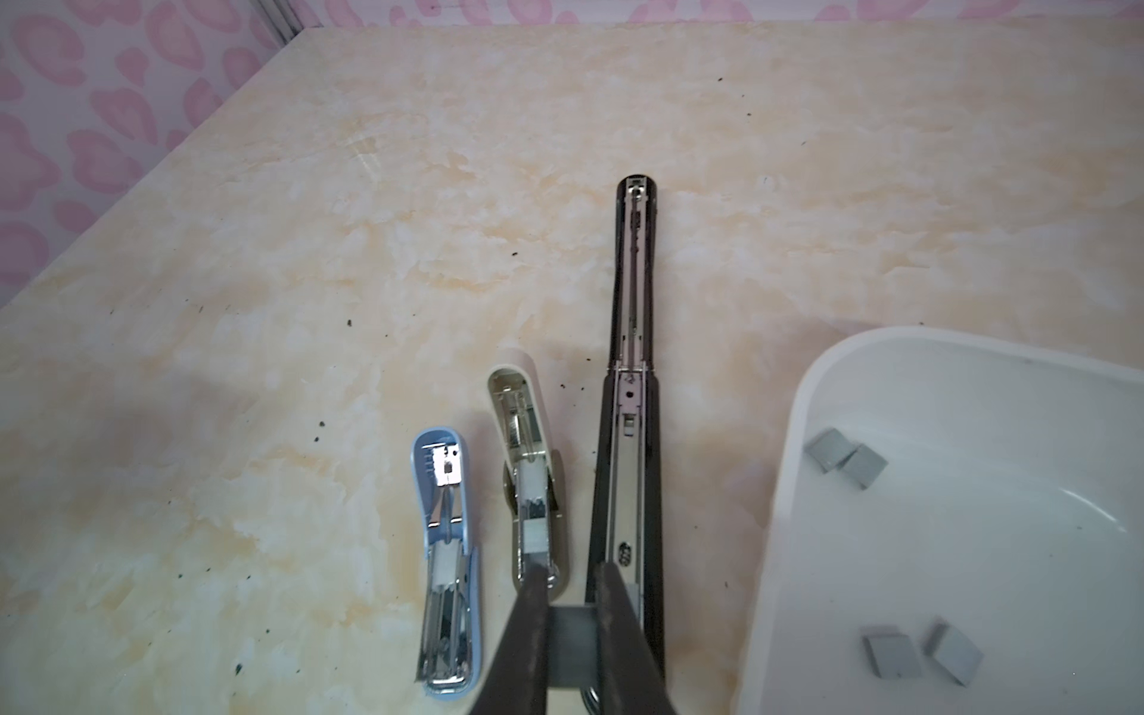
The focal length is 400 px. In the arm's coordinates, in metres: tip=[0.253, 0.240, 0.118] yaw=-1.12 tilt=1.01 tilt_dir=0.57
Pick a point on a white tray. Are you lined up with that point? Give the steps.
White tray: at (991, 534)
Where the gripper would land if lowered vertically: (608, 597)
Error right in the picture ≈ 0.168 m
Error up in the picture ≈ 0.021 m
Picture right, in the arm's axes = (cos(yaw), sin(yaw)) = (cos(-1.12), sin(-1.12)) = (0.436, -0.900)
Picture up, in the arm's axes = (-sin(yaw), cos(yaw)) = (0.900, 0.436)
Move = error right · picture right + error up · picture up = 0.168 · (0.436, -0.900) + 0.021 · (0.900, 0.436) = (0.092, -0.142) m
Goal = tip + move = (0.253, 0.240) + (0.092, -0.142) = (0.345, 0.098) m
Distance to move = √(0.092² + (-0.142)²) = 0.169 m
Lined up (within 0.02 m)? 0.169 ≥ 0.02, so no
